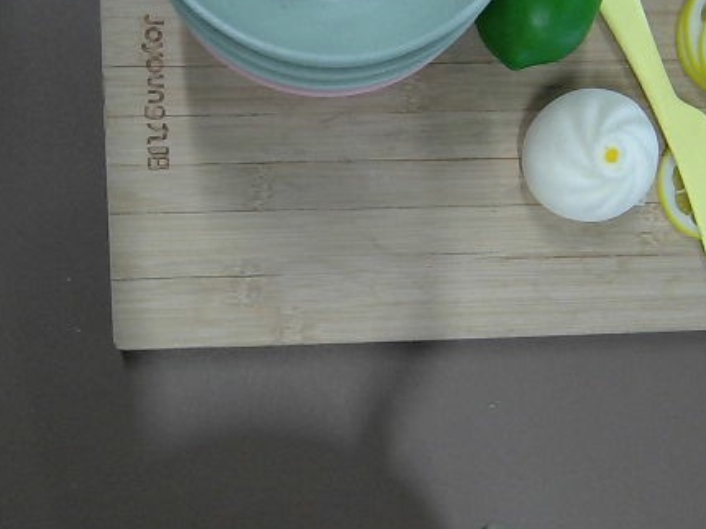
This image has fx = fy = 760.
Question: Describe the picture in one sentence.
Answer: A wooden board on a grey-brown surface holds stacked pale blue-green dishes, a green pepper-like item, a white bun-shaped item with a yellow center, a yellow utensil and yellow lemon-like slices.

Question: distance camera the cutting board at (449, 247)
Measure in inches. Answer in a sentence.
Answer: The cutting board at (449, 247) has a depth from the camera of 14.2 inches.

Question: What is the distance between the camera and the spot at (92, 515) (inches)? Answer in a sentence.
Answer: In this image, the depth of the spot at (92, 515) is roughly 14.8 inches.

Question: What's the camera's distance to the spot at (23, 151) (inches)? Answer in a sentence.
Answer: The spot at (23, 151) sits 13.9 inches from the camera.

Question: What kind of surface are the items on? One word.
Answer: Board

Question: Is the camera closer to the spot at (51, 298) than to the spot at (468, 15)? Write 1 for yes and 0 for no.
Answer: 0

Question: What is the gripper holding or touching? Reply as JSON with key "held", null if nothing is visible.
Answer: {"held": null}

